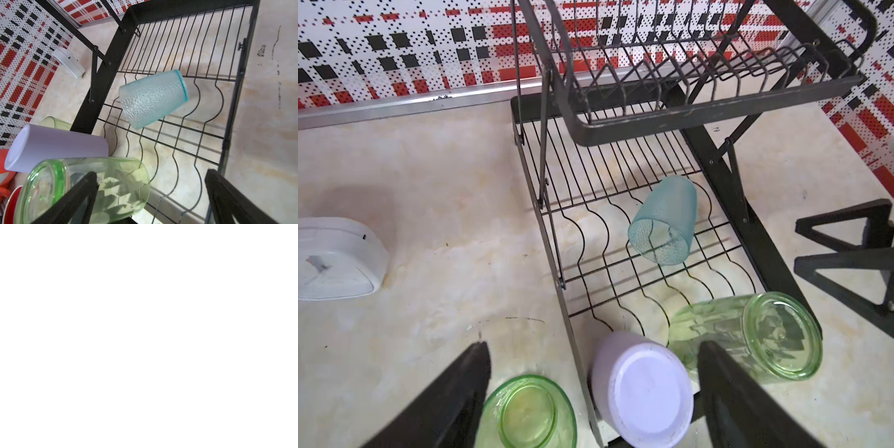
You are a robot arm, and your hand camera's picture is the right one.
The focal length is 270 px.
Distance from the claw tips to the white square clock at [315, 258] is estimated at 31 centimetres.
